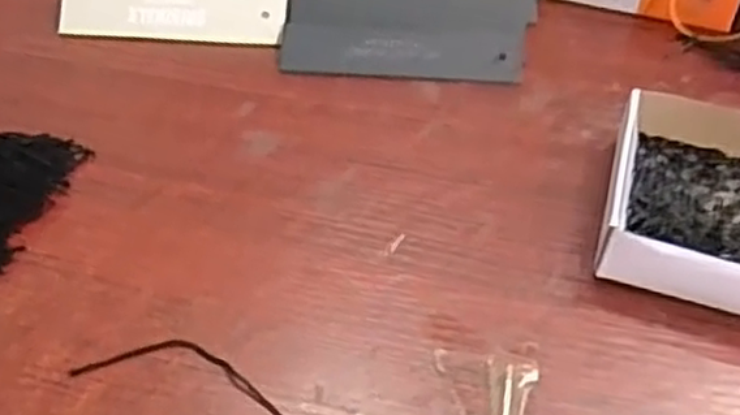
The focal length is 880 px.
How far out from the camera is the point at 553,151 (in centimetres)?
43.1

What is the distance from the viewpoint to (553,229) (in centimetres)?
39.4

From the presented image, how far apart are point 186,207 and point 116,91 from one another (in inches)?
3.60

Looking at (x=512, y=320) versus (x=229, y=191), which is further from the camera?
(x=229, y=191)

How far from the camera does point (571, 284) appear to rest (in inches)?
14.64

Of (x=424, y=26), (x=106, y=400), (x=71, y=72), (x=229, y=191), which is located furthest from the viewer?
(x=424, y=26)

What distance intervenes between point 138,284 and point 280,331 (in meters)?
0.063

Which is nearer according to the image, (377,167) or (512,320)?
(512,320)

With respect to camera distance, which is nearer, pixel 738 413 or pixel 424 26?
pixel 738 413

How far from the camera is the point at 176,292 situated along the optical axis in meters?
0.353

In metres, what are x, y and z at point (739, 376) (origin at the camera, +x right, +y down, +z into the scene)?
(0.131, 0.060, 0.343)

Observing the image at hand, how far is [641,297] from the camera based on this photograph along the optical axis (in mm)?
370

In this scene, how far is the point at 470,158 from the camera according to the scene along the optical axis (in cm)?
42.3

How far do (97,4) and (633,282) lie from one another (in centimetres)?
31.1

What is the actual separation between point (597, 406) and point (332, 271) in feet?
0.360

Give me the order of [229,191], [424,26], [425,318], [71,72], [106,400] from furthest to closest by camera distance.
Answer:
[424,26]
[71,72]
[229,191]
[425,318]
[106,400]

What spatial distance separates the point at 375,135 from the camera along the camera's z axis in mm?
432

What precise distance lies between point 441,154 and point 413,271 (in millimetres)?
76

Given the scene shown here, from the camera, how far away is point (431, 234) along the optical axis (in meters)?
0.385

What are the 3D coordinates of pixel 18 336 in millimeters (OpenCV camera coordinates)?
(-136, 50, 330)

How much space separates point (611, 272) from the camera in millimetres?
367

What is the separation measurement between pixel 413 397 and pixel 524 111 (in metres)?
0.181

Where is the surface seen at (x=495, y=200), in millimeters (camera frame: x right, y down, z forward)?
(55, -4, 403)
